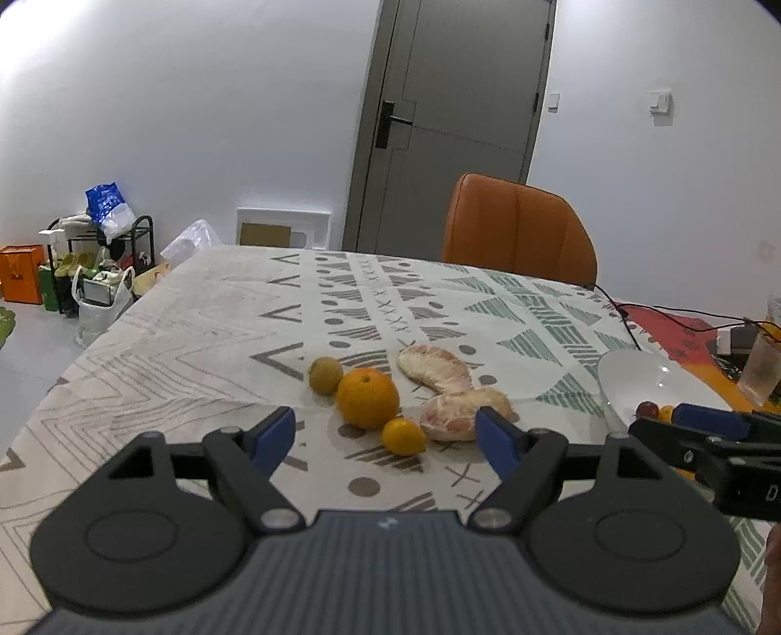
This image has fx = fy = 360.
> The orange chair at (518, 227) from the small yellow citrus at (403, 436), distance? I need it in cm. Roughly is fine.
Measured point to point, the orange chair at (518, 227) and the small yellow citrus at (403, 436) are 79 centimetres apart.
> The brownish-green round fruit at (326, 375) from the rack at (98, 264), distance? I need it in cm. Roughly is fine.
Measured point to point, the brownish-green round fruit at (326, 375) and the rack at (98, 264) are 177 centimetres apart.
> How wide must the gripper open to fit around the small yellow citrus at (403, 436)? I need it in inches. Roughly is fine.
A gripper closing on the small yellow citrus at (403, 436) needs an opening of about 1 inch.
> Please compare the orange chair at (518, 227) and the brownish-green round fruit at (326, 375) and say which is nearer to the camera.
From the camera's viewpoint, the closer of the orange chair at (518, 227) and the brownish-green round fruit at (326, 375) is the brownish-green round fruit.
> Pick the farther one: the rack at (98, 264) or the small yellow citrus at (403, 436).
Of the rack at (98, 264) and the small yellow citrus at (403, 436), the one with the larger depth is the rack.
